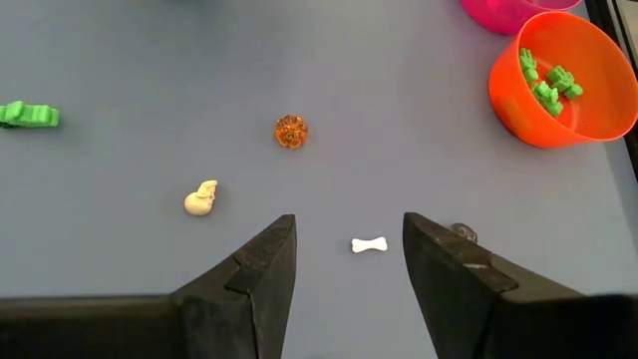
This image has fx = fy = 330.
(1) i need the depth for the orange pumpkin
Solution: ~22.8 centimetres
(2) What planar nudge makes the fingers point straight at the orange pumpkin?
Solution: 3.0 centimetres left, 0.7 centimetres up
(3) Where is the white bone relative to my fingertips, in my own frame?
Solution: 2.5 centimetres right, 6.5 centimetres down, 9.6 centimetres forward
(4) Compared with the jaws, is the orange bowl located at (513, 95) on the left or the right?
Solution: Right
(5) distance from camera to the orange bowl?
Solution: ~25.7 centimetres
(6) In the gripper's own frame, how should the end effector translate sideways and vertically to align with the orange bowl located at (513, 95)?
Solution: 14.6 centimetres right, 2.7 centimetres up
